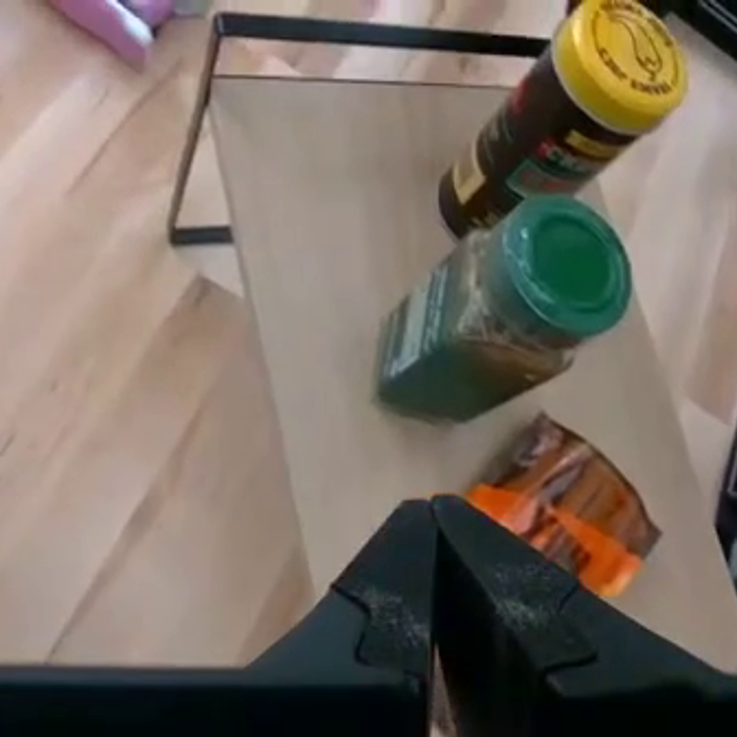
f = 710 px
<question>by how far is the green-lidded jar at x=516, y=310 above or below the gripper axis in the wrist cam image</question>
<answer>0.006 meters up</answer>
<question>Are you pointing at the plank at x=332, y=288 closely enough that the miss is under 0.04 meters? Write 1 for yes and 0 for no.</question>
<answer>1</answer>
<question>lateral offset of the green-lidded jar at x=516, y=310 from the end effector's fingertips.</question>
<answer>0.040 meters to the right</answer>
<question>How far ahead of the fingertips, in the direction they point, is the plank at x=332, y=288?</question>
<answer>about 0.201 meters</answer>
<question>In gripper-forward terms, how far away is the green-lidded jar at x=516, y=310 from the tips?</question>
<answer>about 0.125 meters</answer>
